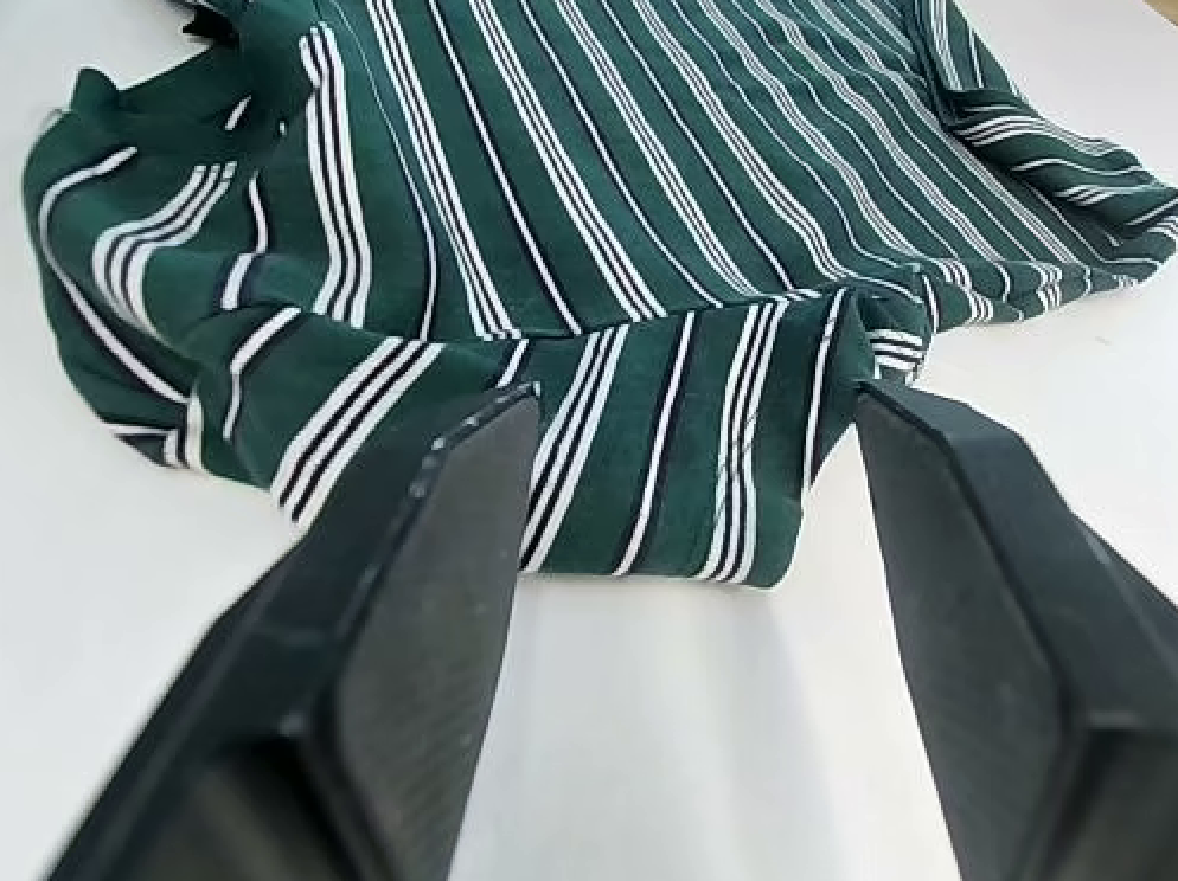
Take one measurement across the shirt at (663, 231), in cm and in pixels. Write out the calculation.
Real span ≈ 28.7 cm
Endpoints: (67, 113), (1046, 308)
Apparent span = √((1046 − 67)² + (308 − 113)²) = 998 px
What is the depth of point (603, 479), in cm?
14.4
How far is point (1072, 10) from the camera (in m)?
0.499
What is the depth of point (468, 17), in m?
0.274
